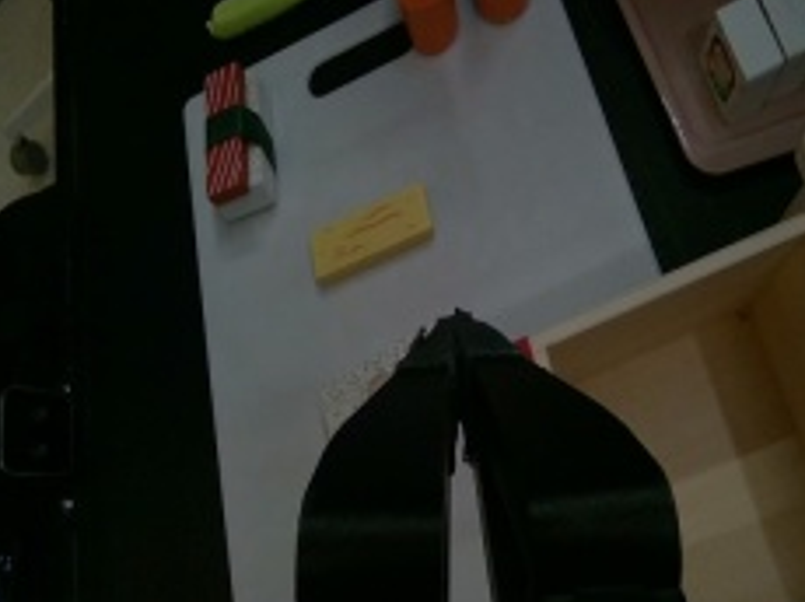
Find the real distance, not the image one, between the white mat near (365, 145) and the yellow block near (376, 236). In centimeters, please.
6.1 cm

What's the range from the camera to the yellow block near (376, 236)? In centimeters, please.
33.5 cm

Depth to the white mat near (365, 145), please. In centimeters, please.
37.0 cm

